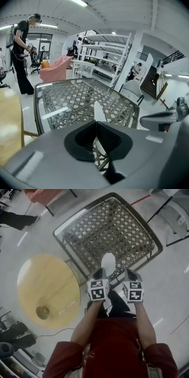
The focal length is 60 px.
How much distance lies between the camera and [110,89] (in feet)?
1.89

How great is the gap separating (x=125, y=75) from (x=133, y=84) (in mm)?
872

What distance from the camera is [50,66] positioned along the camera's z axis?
1.13 meters

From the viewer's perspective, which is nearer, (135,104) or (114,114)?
(114,114)

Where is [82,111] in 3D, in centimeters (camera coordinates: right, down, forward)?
(-6.2, 8.9, 27.0)

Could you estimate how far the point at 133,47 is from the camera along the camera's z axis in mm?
1296

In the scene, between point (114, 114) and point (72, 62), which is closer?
point (114, 114)

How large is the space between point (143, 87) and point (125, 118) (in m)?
5.28

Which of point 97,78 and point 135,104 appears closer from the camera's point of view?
point 135,104

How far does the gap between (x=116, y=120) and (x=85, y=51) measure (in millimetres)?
8038

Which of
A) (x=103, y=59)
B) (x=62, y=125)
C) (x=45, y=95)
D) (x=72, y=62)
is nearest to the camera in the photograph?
(x=62, y=125)

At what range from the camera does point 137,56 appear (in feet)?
14.72

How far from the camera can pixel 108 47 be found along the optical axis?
1.45 m

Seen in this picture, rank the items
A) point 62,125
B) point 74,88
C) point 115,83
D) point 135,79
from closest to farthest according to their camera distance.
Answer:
point 62,125, point 74,88, point 115,83, point 135,79

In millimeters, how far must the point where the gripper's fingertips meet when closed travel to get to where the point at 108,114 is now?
217

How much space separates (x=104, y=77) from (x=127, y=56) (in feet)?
4.32

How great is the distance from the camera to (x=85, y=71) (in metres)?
2.97

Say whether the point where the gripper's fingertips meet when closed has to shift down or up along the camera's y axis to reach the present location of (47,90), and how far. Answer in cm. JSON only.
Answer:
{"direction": "up", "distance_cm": 7.6}

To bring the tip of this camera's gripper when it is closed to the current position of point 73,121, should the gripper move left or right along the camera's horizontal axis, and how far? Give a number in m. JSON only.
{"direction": "left", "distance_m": 0.096}

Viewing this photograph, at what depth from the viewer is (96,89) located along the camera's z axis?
51.1 cm

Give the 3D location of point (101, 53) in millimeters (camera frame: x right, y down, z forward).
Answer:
(1111, -6331, 7425)

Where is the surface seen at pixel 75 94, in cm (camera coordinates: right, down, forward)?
(-12.6, 0.1, 36.7)

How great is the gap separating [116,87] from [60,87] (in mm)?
2088

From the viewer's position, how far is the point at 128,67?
1.66 m

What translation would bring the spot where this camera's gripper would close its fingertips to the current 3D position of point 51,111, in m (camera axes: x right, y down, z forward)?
(-0.205, 0.029, 0.101)

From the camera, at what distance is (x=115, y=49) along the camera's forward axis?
1.47 meters

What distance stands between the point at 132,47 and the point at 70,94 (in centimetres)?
235.2
